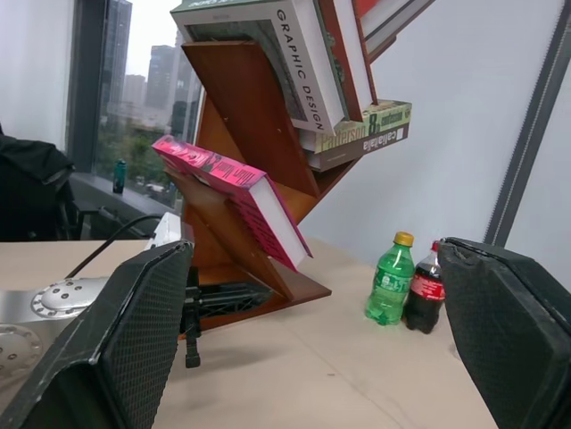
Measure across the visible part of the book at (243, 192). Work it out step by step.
Actual size ≈ 20.9 cm
Edge pixels: (190, 144), (310, 253)
Size in the image = sqrt((310 - 190)^2 + (253 - 144)^2) = 162 px
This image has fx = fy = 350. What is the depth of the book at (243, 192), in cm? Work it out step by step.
Distance from the camera = focal length * actual size / size in the image = 350 * 20.9 / 162 = 45.2 cm
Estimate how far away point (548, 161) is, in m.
0.75
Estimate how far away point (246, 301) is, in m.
0.39
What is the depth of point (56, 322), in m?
0.27
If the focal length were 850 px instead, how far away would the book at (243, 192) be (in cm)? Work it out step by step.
Distance from the camera = focal length * actual size / size in the image = 850 * 20.9 / 162 = 109.7 cm
